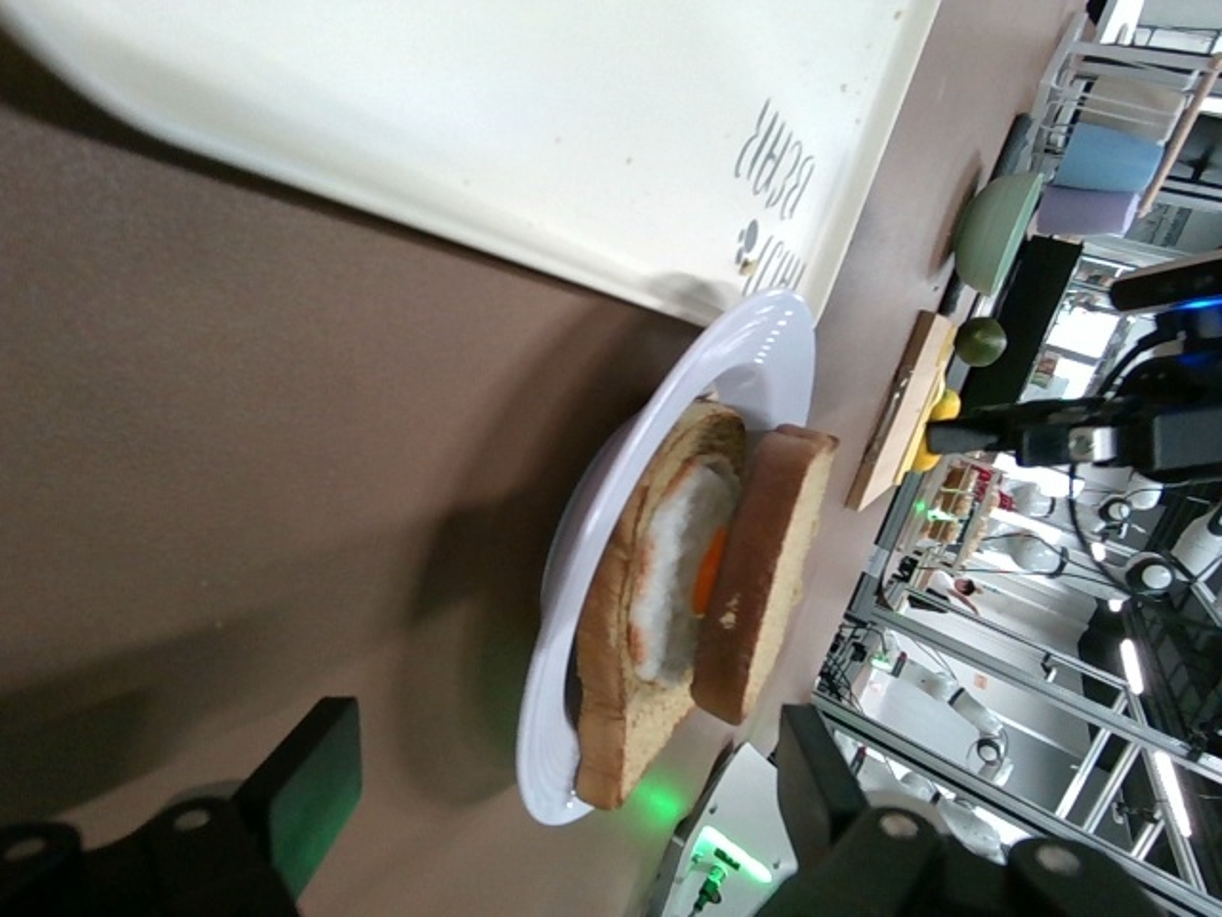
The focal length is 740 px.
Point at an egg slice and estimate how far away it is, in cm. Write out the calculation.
Location: (694, 511)
Endpoints: (645, 680), (707, 458)
Span in pixels = √((707 − 645)² + (680 − 458)²) = 230 px
Physical span ≈ 8.5 cm
Depth = focal length × physical span ÷ span in pixels = 740 × 8.5 ÷ 230 = 27.3 cm
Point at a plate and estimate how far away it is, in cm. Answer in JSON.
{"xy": [753, 358], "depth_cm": 28.3}
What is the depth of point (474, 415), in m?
0.194
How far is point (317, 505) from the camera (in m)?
0.159
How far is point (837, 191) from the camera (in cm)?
37.7
